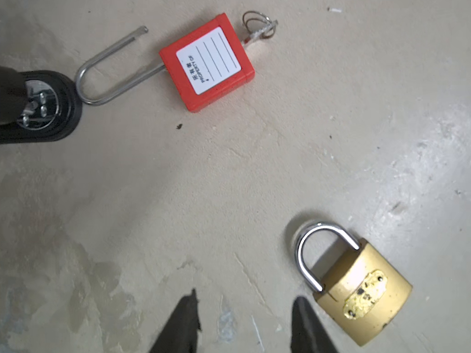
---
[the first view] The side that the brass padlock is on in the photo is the right.
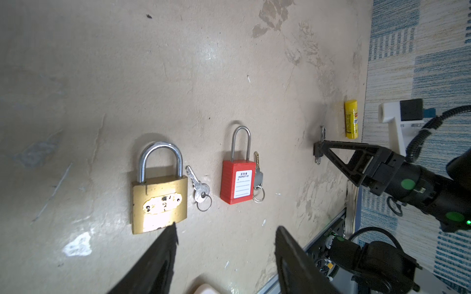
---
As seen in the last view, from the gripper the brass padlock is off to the left.
